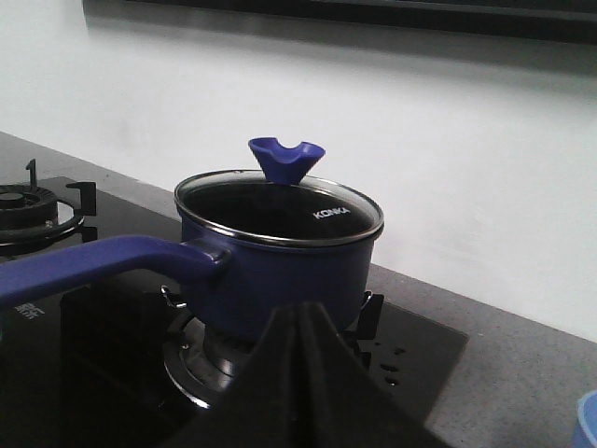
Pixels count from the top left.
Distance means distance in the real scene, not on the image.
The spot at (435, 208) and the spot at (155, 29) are 53.0 centimeters apart.
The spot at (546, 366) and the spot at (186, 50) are 65.0 centimeters apart.
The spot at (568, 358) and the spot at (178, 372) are 39.3 centimeters apart.
